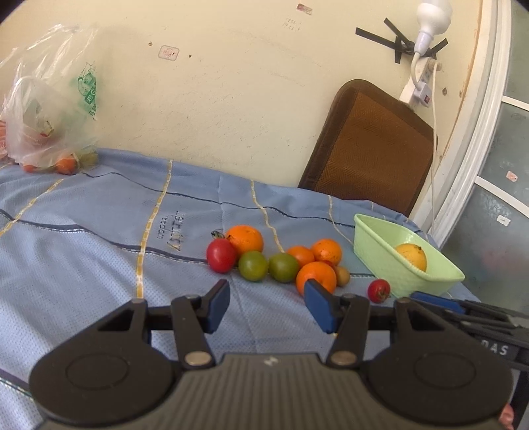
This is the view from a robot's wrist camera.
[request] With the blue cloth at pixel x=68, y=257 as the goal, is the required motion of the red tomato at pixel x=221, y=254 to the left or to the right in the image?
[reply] left
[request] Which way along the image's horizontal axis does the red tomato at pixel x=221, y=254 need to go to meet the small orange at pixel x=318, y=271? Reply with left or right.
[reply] right
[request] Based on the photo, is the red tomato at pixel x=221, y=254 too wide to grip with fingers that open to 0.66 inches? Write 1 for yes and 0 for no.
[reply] 1
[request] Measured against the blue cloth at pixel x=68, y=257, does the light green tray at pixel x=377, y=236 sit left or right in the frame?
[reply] right
